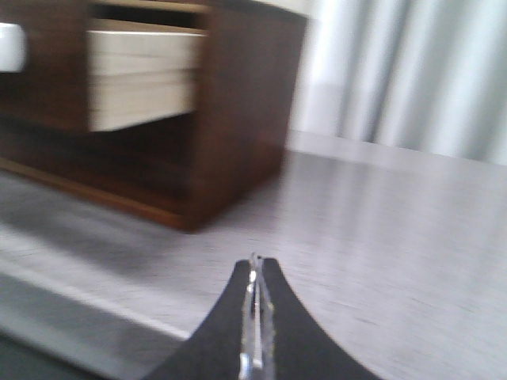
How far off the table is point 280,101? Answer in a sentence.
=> It's 102 millimeters up.
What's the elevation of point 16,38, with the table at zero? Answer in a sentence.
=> It's 164 millimeters up.
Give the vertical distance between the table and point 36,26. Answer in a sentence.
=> Its height is 172 millimeters.
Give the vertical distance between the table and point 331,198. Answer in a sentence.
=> Its height is 0 millimeters.
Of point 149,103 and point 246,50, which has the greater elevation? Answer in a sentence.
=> It's point 246,50.
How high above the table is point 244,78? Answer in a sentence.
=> It's 137 millimeters up.
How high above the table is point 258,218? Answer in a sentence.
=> It's 0 millimeters up.
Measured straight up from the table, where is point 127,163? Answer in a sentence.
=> Its height is 57 millimeters.
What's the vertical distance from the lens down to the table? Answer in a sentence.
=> The camera is at 179 millimeters.
